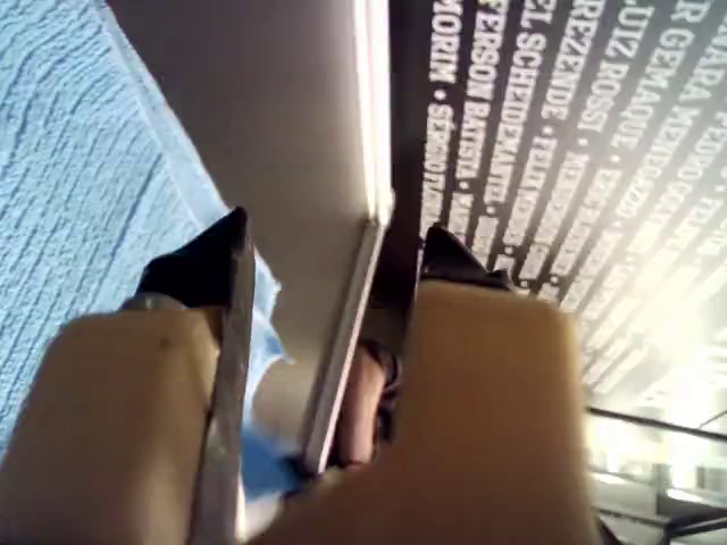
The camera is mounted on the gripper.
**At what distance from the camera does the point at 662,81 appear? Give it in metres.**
0.622 m

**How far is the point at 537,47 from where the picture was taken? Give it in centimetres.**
62.4 cm

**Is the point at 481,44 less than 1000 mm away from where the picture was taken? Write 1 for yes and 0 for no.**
1

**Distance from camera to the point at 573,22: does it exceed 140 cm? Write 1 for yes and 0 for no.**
0

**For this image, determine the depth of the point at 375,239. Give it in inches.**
31.7 in

